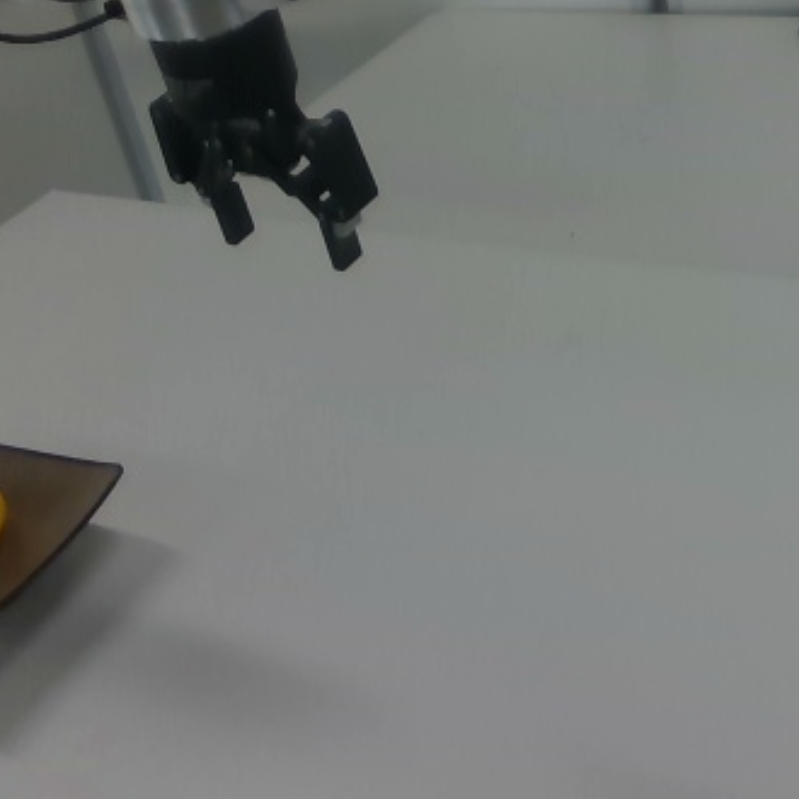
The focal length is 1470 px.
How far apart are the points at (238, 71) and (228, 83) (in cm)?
0.9
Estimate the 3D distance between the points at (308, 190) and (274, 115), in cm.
5.0
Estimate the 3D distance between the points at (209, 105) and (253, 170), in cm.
6.6
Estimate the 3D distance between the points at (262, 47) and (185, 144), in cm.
12.3
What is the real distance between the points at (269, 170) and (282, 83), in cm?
5.4
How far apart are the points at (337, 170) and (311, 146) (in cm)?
2.1
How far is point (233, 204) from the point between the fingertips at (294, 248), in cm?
5.0
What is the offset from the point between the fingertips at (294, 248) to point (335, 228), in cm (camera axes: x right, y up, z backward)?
3.3, 0.9, 4.9
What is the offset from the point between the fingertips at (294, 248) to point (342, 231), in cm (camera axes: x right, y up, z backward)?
3.7, 0.7, 5.1
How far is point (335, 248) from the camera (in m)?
0.891
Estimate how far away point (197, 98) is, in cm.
82.8
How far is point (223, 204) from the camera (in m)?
0.935
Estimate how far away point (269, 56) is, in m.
0.829
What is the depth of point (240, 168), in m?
0.891
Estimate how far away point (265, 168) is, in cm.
86.7
